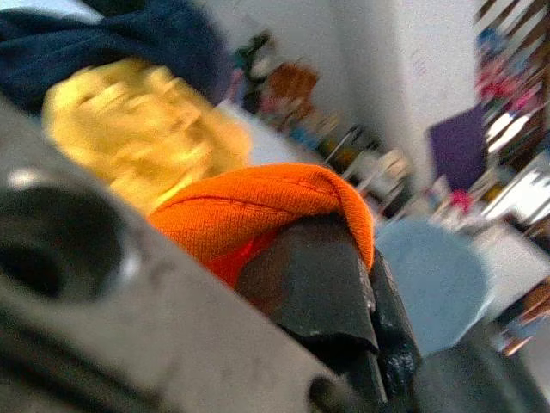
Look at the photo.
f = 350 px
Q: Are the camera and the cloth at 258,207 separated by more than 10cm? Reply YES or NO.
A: NO.
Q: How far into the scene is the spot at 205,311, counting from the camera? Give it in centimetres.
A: Around 4.9cm.
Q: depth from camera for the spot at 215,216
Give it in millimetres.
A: Around 70mm.
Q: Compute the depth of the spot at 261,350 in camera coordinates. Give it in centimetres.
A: Around 5.2cm.
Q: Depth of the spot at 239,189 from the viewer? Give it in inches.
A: Around 2.8in.
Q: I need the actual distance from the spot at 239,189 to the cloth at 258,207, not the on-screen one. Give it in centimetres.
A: Around 0.5cm.
